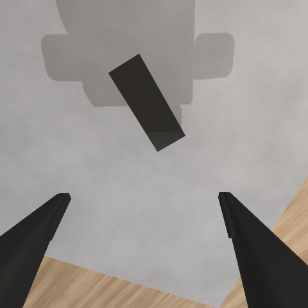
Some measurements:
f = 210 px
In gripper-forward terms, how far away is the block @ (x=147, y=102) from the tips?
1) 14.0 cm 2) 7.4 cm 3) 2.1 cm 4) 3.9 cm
2
